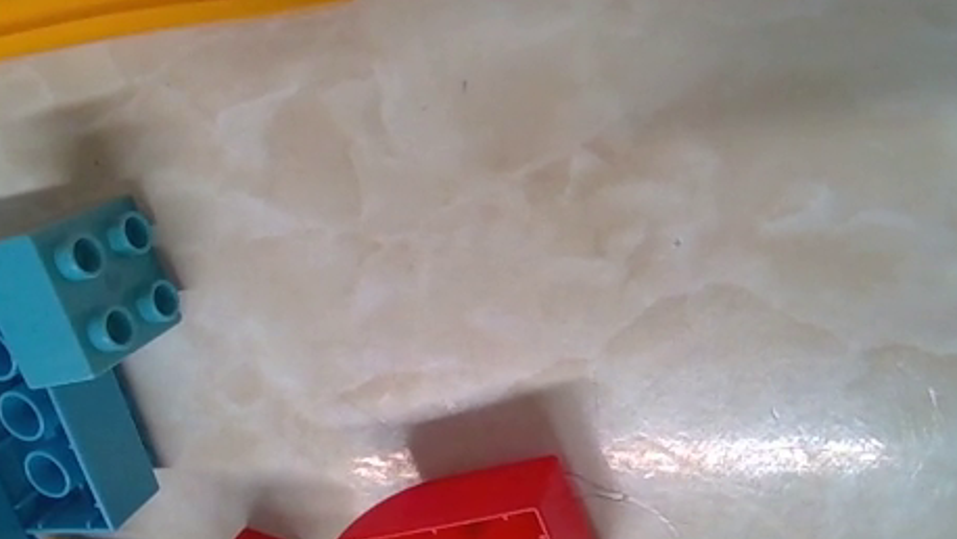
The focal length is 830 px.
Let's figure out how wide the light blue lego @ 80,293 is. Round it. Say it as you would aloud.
Four centimetres

